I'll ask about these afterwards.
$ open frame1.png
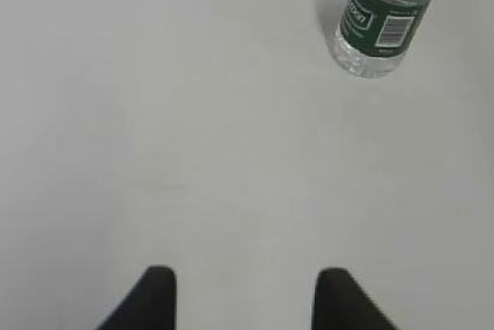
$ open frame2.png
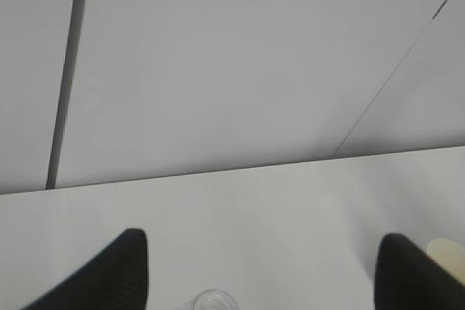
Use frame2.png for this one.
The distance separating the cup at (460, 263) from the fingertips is 0.45m.
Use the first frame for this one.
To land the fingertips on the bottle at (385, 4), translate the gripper 0.10m right, 0.01m up and 0.33m forward.
